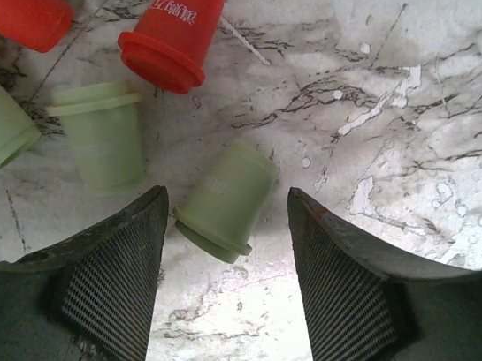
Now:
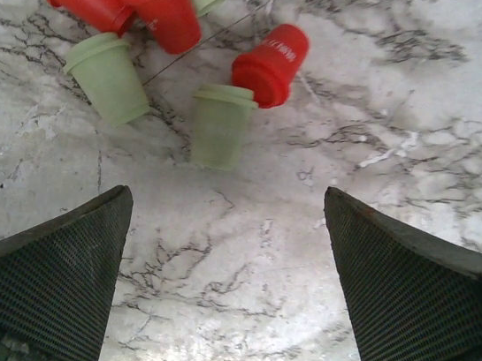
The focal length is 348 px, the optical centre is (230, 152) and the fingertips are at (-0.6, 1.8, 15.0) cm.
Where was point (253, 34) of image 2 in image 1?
out of view
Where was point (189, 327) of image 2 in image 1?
[162, 360]
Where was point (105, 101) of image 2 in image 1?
out of view
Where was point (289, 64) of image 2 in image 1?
[194, 27]
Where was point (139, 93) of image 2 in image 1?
[13, 116]
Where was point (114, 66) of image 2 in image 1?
out of view
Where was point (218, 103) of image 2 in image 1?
[85, 117]
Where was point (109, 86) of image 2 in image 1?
out of view
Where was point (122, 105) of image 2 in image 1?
out of view
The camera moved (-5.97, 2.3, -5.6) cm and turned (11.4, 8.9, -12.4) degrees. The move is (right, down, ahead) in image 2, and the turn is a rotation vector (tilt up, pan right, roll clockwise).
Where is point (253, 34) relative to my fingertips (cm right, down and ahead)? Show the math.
Match in image 1: out of view, so can't triangulate
Estimated depth ~ 21.5 cm
Right of the camera = (x - centre x) * depth / focal length = (253 - 230) * 21.5 / 348 = 1.4 cm
Down from the camera = (y - centre y) * depth / focal length = (34 - 152) * 21.5 / 348 = -7.3 cm
Offset = (right, down, depth) - fingertips = (1.4, -7.3, 21.5) - (-0.6, 1.8, 15.0) = (2.0, -9.1, 6.5) cm
Between the fingers? no
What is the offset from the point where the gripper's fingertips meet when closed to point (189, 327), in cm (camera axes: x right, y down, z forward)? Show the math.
Match in image 1: (162, 360)
Lens distortion: small
With the camera's turn undone = (162, 360) rotated by (-11.4, -8.9, 12.4) degrees = (25, 453)
Disparity in x = 25 - 189 = -164 px
Pixels from centre = 25 - 230 = -205 px
Depth = (focal length * move right - pixels from centre * move ahead) / disparity = (348 * (-5.97) - (-205) * (-5.6)) / (-164) = (-2077.56 - 1148) / (-164) = -3225.56 / (-164) = 19.7 cm
Right of the camera = (x - centre x) * depth / focal length = (189 - 230) * 19.7 / 348 = -2.3 cm
Down from the camera = (y - centre y) * depth / focal length = (327 - 152) * 19.7 / 348 = 9.9 cm
Offset = (right, down, depth) - fingertips = (-2.3, 9.9, 19.7) - (-0.6, 1.8, 15.0) = (-1.7, 8.1, 4.7) cm
Between the fingers? no
